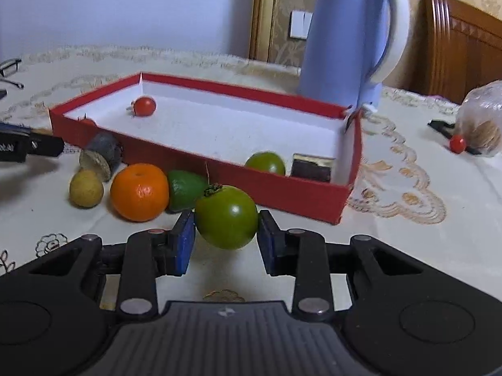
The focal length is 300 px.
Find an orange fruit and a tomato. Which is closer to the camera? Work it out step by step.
Orange fruit: pixel (140, 188), depth ~ 19.3 cm
Tomato: pixel (225, 214), depth ~ 12.8 cm
Comparison: 12.8 < 19.3
Closer: tomato
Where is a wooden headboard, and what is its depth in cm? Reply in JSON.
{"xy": [468, 49], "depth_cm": 81.7}
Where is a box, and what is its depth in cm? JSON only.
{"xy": [205, 128], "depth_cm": 35.2}
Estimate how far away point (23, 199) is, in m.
0.208
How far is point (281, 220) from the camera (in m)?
0.216
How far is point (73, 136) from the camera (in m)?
0.289
